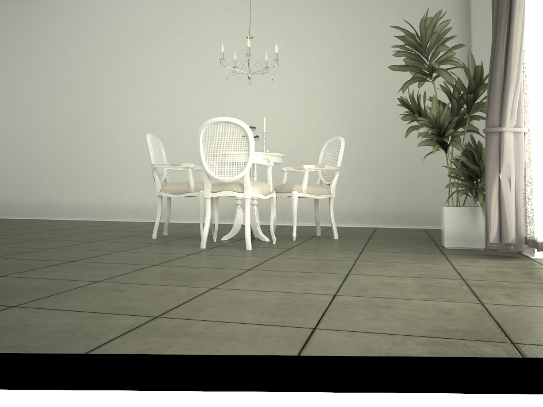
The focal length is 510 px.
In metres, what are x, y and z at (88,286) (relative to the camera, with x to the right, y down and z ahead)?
(-0.89, 0.40, 2.51)

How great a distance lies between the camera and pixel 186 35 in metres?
7.60

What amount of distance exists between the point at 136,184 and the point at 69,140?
4.61 ft

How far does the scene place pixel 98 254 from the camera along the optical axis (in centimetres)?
374

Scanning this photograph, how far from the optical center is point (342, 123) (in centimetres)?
706

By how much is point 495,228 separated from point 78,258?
9.56 feet

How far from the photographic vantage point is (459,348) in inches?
61.5

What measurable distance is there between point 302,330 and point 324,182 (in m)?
3.76

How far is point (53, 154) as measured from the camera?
8.19 meters

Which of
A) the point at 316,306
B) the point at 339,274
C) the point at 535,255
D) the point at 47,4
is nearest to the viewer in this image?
the point at 316,306

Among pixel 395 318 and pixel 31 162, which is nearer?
pixel 395 318

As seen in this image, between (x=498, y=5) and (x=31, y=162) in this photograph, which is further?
(x=31, y=162)

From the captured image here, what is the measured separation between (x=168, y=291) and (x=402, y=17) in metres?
5.83

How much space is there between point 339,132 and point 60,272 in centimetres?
489

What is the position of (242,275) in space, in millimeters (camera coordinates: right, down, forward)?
(-163, 395, 2870)

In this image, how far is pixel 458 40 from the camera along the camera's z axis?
262 inches

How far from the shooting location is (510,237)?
3594 millimetres

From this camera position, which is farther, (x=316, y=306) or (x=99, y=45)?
(x=99, y=45)

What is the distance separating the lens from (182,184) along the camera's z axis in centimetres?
497

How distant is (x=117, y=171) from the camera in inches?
312

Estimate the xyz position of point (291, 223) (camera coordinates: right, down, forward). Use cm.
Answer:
(29, 28, 726)

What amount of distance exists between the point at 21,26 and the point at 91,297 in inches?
306

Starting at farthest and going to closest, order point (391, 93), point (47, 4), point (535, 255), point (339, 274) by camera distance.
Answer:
point (47, 4), point (391, 93), point (535, 255), point (339, 274)
